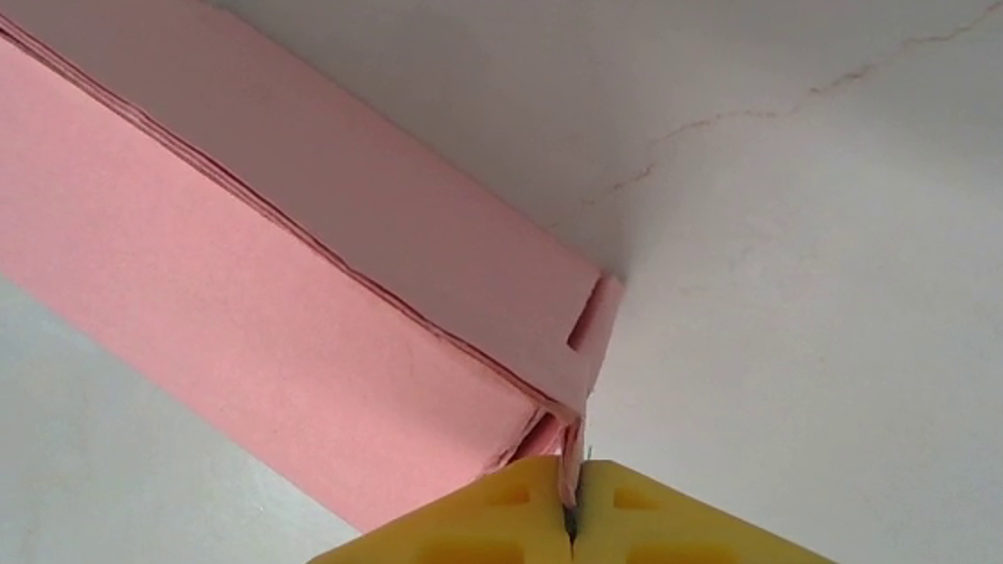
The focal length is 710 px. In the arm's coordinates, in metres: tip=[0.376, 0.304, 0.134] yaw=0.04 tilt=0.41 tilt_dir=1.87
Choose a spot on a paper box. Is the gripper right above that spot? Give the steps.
Paper box: at (363, 317)
Where the gripper would land: (618, 331)
Gap right in the image ~ -0.033 m
Gap up in the image ~ 0.021 m
Image right, in the arm's axes = (cos(yaw), sin(yaw)) = (cos(0.04), sin(0.04)) = (0.999, 0.040)
Image up, in the arm's axes = (-sin(yaw), cos(yaw)) = (-0.040, 0.999)
Move = gap right * image right + gap up * image up = -0.033 * (0.999, 0.040) + 0.021 * (-0.040, 0.999) = (-0.034, 0.020) m
Target = tip + move = (0.376, 0.304) + (-0.034, 0.020) = (0.342, 0.324) m
Distance to move = sqrt((-0.034)**2 + 0.020**2) = 0.039 m
Lined up (within 0.02 m)? 0.039 >= 0.02, so no
